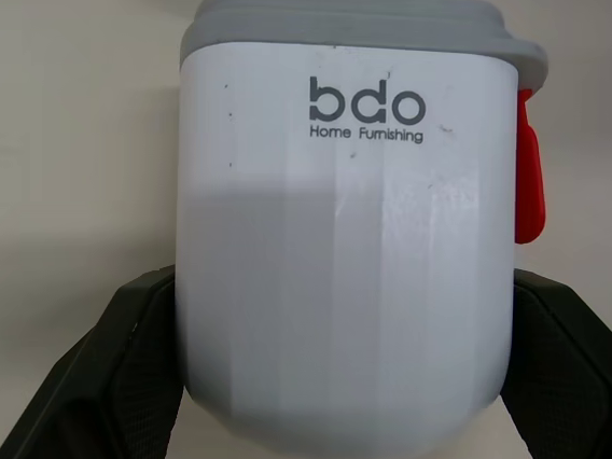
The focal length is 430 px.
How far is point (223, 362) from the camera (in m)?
0.067
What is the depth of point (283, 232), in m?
0.067
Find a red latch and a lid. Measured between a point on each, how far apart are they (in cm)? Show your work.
Red latch: pixel (530, 210), depth ≈ 8.2 cm
Lid: pixel (408, 22), depth ≈ 7.0 cm
Gap across the image ≈ 4.0 cm
Depth gap = 8.2 - 7.0 = 1.2 cm
Straight-line distance = sqrt(gap across the image^2 + depth gap^2) = sqrt(4.0^2 + 1.2^2) = 4.2 cm
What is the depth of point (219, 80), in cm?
7.0
